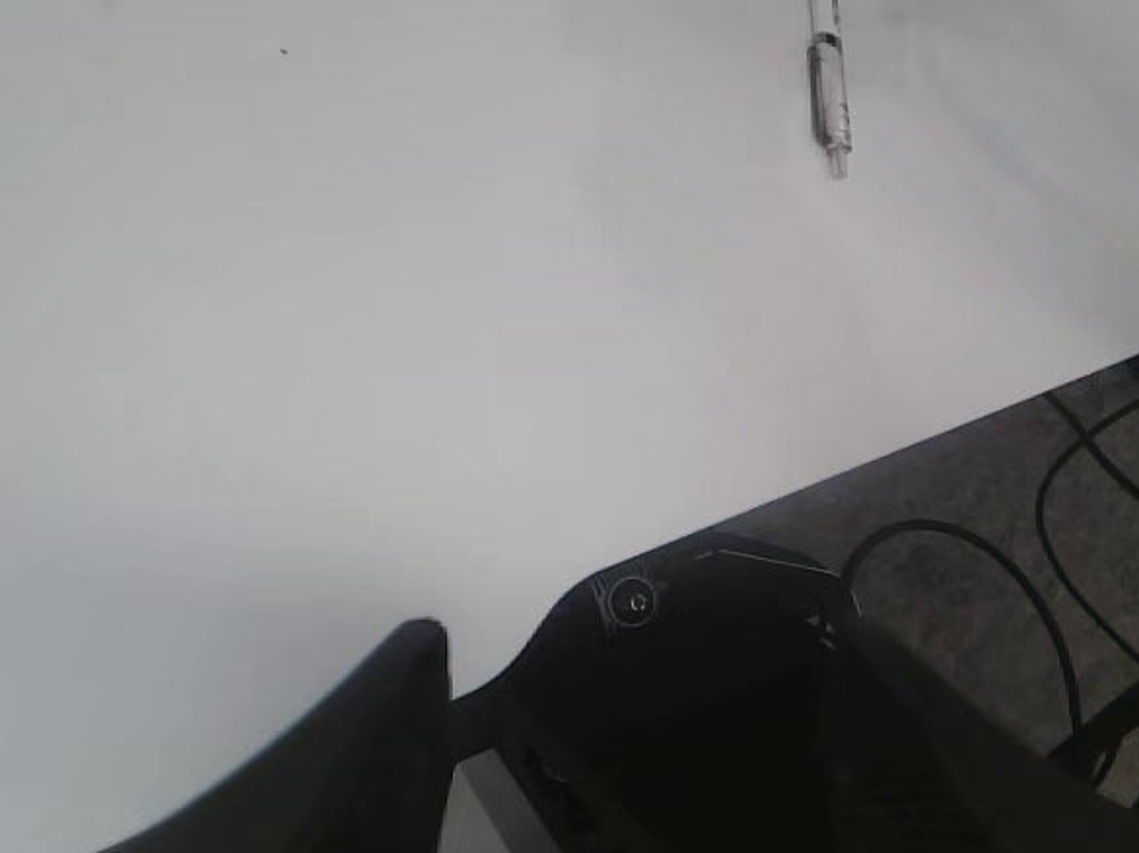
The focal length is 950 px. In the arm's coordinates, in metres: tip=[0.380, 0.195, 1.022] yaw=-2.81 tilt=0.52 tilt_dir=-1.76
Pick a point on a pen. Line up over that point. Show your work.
Pen: at (827, 72)
Where the gripper would land: (448, 564)
Offset right in the picture ~ 0.158 m
Offset up in the picture ~ 0.215 m
Picture right, in the arm's axes = (cos(yaw), sin(yaw)) = (cos(-2.81), sin(-2.81)) = (-0.946, -0.326)
Picture up, in the arm's axes = (-sin(yaw), cos(yaw)) = (0.326, -0.946)
Move = offset right * picture right + offset up * picture up = 0.158 * (-0.946, -0.326) + 0.215 * (0.326, -0.946) = (-0.079, -0.255) m
New position = tip + move = (0.380, 0.195) + (-0.079, -0.255) = (0.301, -0.060) m
Distance to move = sqrt((-0.079)**2 + (-0.255)**2) = 0.267 m
Lined up before moving (within 0.02 m)? 0.267 >= 0.02, so no
